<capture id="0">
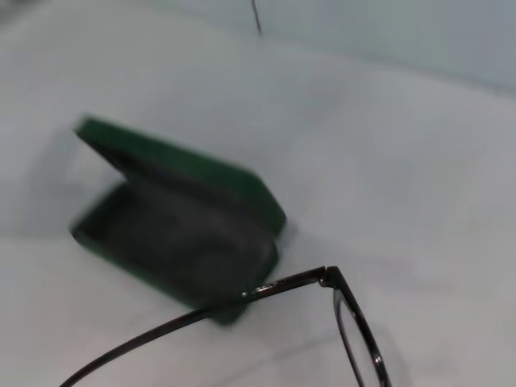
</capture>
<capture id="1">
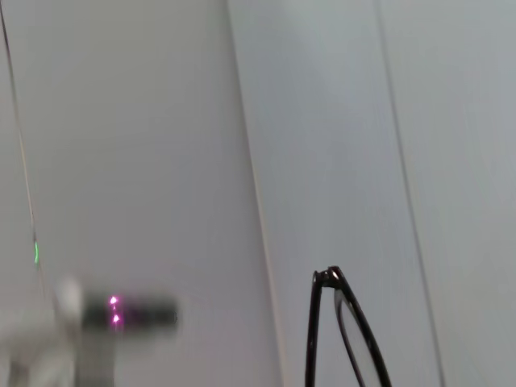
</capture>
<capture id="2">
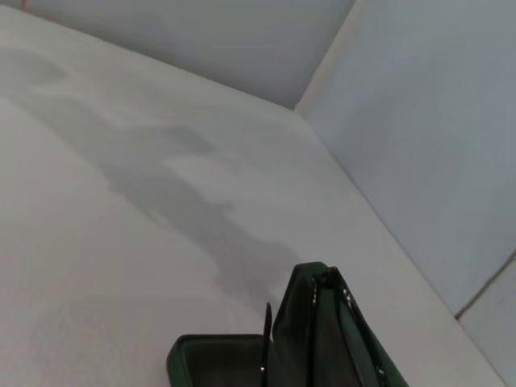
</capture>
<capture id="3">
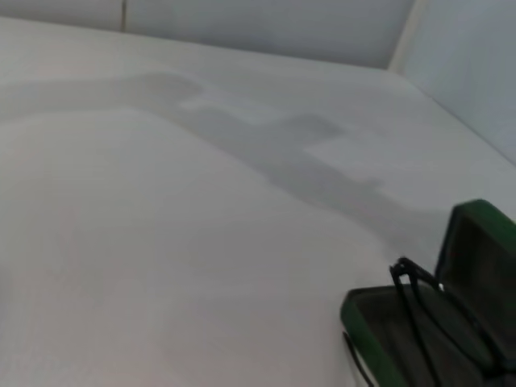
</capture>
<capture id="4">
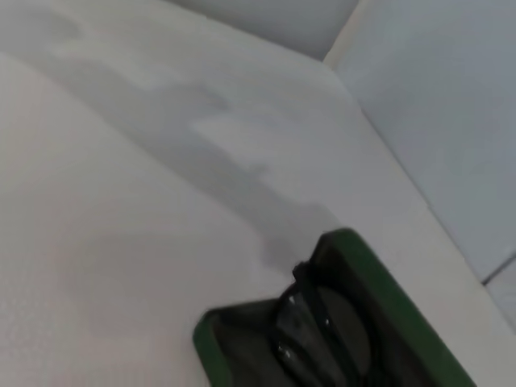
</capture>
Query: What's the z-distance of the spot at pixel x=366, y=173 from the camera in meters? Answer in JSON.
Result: {"result_m": 0.473}
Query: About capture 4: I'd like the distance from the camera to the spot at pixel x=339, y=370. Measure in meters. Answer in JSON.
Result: {"result_m": 0.229}
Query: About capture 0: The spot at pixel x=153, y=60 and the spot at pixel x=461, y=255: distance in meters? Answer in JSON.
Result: {"result_m": 0.379}
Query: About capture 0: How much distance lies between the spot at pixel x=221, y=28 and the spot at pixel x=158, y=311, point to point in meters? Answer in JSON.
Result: {"result_m": 0.352}
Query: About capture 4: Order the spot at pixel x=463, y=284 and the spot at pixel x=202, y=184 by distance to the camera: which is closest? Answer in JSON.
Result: {"result": "spot at pixel x=202, y=184"}
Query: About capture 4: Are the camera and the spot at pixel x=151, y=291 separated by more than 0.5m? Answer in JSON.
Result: {"result": false}
